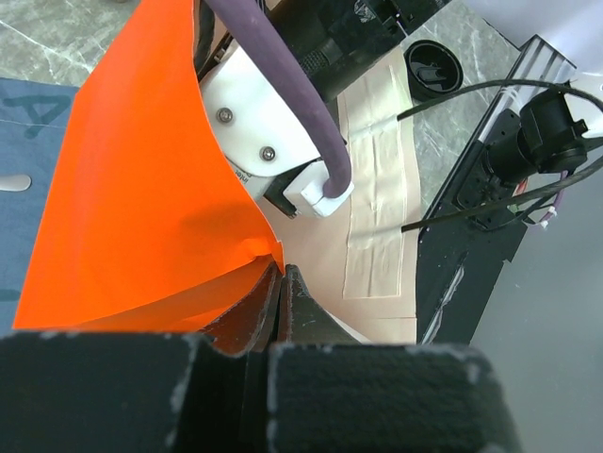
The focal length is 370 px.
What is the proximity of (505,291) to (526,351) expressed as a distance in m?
0.077

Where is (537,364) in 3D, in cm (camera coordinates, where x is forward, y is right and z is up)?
(45.7, 29.8, -17.0)

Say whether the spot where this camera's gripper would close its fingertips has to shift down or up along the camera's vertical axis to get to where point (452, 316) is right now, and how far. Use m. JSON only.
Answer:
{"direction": "down", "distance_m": 0.088}

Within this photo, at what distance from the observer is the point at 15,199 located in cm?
34.9

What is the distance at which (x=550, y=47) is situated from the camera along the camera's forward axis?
0.638 meters

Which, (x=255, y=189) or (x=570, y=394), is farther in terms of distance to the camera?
(x=570, y=394)

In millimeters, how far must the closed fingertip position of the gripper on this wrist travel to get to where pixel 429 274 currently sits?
345

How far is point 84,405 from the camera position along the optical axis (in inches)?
1.18

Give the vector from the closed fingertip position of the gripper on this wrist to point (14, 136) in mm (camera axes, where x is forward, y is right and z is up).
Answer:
(214, -279, 110)

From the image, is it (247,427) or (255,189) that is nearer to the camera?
(247,427)

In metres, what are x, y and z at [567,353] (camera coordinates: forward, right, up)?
(0.473, 0.347, -0.161)

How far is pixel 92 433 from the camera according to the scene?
29 millimetres

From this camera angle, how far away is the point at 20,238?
0.341 m

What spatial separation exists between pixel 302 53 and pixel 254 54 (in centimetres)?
11.2

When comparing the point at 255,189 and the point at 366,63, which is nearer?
the point at 255,189

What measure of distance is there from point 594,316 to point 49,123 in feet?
2.332

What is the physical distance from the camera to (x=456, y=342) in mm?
433

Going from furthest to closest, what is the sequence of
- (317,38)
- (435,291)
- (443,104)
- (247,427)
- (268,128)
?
1. (443,104)
2. (435,291)
3. (317,38)
4. (268,128)
5. (247,427)

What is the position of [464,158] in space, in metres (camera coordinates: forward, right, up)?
(0.518, 0.231, 0.100)

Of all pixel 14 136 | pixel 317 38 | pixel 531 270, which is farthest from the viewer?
pixel 531 270

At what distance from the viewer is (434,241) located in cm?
46.6

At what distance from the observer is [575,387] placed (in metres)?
0.463

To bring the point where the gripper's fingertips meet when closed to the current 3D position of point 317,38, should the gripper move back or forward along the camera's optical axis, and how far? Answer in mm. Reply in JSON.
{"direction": "forward", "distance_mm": 23}

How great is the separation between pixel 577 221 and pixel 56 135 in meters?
0.689

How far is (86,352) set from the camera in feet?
0.108

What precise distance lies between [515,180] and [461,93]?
143 mm

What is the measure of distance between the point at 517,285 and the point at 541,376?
11.3cm
